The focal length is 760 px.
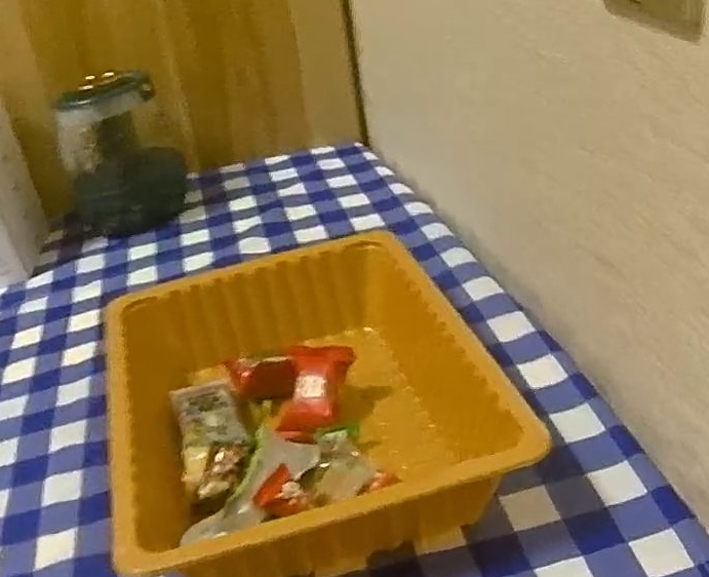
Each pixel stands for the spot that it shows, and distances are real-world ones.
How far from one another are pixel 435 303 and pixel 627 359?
12.5 centimetres

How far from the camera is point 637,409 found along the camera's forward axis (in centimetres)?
45.0

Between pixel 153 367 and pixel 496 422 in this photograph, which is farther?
pixel 153 367

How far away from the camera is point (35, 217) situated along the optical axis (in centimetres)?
81.8

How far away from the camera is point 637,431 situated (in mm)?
452

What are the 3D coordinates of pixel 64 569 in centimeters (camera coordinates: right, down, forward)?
(-17.1, 16.0, 40.6)

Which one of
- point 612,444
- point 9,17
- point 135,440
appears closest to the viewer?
point 135,440

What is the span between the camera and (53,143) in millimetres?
843

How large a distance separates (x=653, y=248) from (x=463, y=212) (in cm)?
30.3

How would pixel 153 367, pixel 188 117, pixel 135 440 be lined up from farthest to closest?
pixel 188 117, pixel 153 367, pixel 135 440

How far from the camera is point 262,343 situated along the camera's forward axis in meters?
0.571

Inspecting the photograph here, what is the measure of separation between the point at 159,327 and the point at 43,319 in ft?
0.640

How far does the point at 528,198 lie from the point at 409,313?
0.130m

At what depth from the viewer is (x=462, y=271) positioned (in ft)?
2.099

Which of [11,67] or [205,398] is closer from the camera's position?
[205,398]

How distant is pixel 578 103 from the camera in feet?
1.463

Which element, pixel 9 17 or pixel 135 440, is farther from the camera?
pixel 9 17

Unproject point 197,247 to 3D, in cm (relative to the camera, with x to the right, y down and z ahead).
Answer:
(-15.3, -4.2, 75.2)

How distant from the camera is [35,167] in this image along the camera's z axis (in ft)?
2.775

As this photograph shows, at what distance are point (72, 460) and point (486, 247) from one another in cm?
37.6

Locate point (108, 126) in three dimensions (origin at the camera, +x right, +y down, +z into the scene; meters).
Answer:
(-0.243, -0.172, 0.746)

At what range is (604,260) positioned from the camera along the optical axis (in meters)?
0.458

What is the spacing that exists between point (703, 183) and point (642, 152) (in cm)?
5.1
